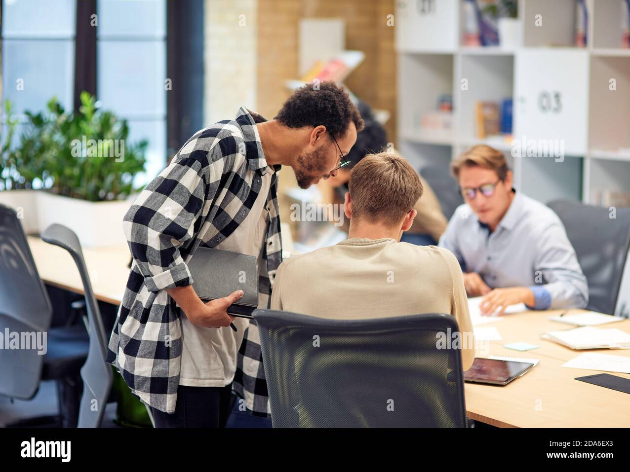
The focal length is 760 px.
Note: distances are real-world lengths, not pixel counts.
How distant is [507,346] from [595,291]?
38.3 inches

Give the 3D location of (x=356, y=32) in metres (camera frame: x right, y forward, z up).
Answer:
(0.30, 5.48, 1.47)

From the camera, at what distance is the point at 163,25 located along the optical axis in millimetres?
5605

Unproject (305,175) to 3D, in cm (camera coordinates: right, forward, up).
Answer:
(-3, 201, 16)

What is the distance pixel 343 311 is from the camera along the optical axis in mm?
1630

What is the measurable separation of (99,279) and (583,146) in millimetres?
2530

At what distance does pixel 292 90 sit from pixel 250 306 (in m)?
3.55

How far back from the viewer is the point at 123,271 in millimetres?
3195

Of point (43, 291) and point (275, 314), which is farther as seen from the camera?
point (43, 291)

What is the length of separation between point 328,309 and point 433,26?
3.76 meters

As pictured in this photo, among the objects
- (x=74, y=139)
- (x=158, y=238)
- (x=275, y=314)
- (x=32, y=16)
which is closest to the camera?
(x=275, y=314)

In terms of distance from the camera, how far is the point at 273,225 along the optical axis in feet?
6.90

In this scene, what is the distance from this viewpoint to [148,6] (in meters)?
5.56

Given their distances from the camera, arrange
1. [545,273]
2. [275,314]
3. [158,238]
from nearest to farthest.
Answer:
[275,314] < [158,238] < [545,273]

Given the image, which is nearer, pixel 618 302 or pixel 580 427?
pixel 580 427

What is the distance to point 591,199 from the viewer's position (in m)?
4.00

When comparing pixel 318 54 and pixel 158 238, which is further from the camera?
pixel 318 54

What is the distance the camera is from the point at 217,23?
5.39 m

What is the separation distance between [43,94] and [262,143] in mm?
3831

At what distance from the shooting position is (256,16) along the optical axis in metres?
5.17

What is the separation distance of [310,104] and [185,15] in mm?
4027

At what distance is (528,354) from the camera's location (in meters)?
2.16

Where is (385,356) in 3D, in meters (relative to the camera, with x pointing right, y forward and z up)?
(0.14, 1.46, -0.23)
